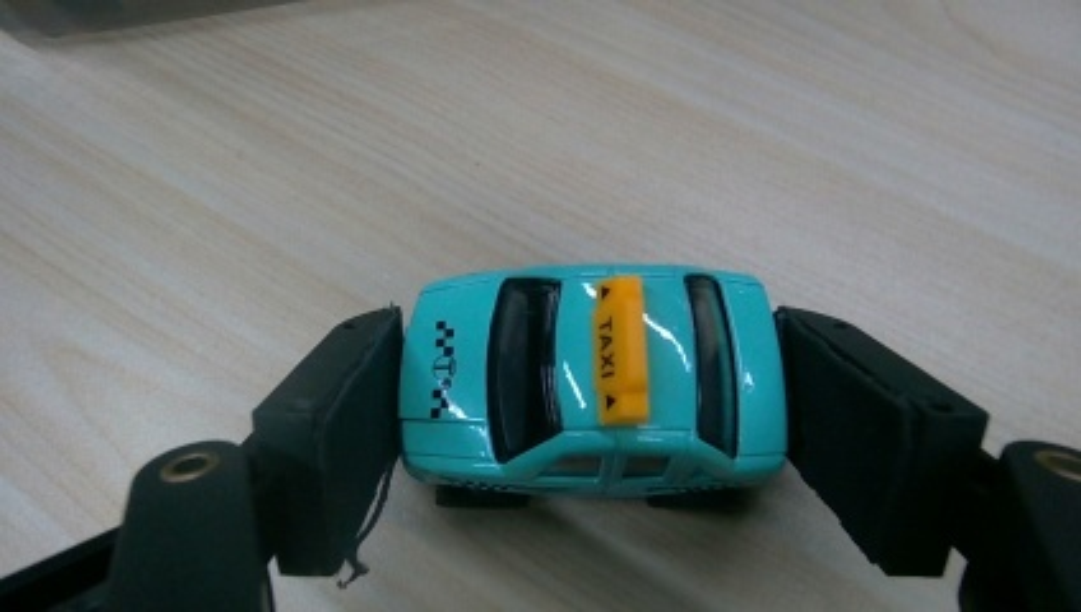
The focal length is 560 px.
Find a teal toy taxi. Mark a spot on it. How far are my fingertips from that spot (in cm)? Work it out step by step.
Where the fingertips would meet: pixel (583, 337), depth ≈ 11.2 cm
Teal toy taxi: pixel (595, 376), depth ≈ 7.6 cm
Forward = object depth - fingertip depth = 7.6 - 11.2 = -3.6 cm
Right of the fingertips ≈ -0.1 cm
Down from the fingertips ≈ 0.3 cm
Distance = sqrt(forward^2 + right^2 + down^2) = sqrt((-3.6)^2 + (-0.1)^2 + 0.3^2) = 3.6 cm
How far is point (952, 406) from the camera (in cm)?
6.4
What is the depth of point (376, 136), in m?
0.14
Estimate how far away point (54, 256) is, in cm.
12.6
